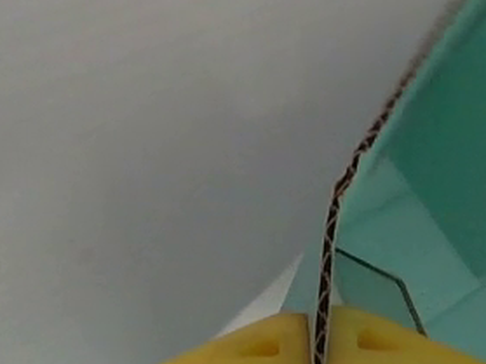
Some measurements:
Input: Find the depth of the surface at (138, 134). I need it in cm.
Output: About 16.7cm.
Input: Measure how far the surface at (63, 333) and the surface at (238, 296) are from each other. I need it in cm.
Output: About 4.3cm, straight-line.
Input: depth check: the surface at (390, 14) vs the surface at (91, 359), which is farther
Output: The surface at (390, 14) is the farther one.
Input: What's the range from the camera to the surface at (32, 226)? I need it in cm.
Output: That's 15.8cm.
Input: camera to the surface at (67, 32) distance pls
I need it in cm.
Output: It's about 16.0cm away.
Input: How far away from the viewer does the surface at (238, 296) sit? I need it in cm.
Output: It's roughly 18.0cm from the lens.
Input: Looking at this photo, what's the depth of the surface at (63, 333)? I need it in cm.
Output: 16.2cm from the camera.
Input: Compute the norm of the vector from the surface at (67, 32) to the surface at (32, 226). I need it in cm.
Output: Around 4.5cm.
